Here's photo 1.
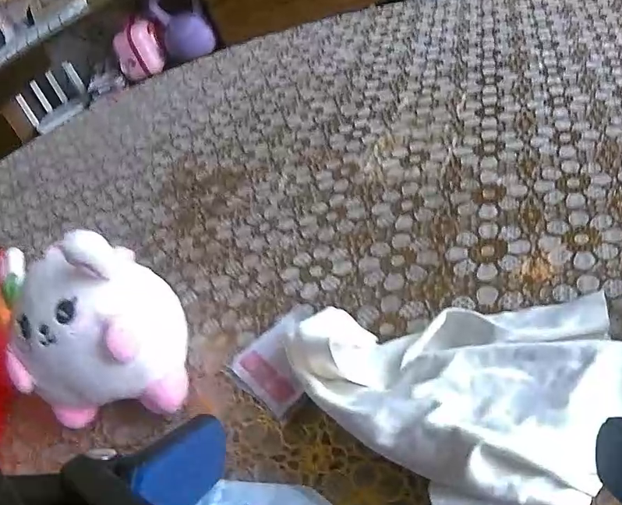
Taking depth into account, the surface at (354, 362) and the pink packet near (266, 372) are 5.3 centimeters apart.
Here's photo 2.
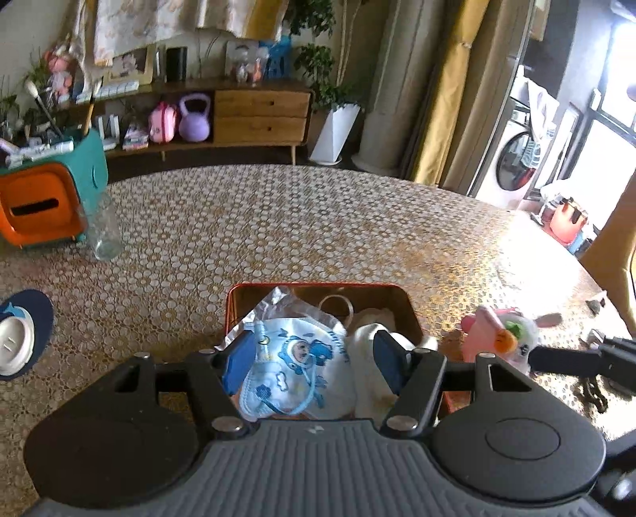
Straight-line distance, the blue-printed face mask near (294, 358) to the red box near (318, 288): 8.3 centimeters.
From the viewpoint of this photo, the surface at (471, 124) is 134.6 centimeters away.
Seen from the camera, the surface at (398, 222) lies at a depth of 51.3 centimeters.
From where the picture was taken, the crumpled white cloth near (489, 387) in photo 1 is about 20.6 centimeters away.
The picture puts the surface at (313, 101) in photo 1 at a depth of 48.5 centimeters.
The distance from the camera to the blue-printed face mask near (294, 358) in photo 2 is 22.6 centimeters.
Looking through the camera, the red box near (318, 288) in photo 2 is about 28.8 centimeters away.
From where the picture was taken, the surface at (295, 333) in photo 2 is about 24.3 centimeters away.
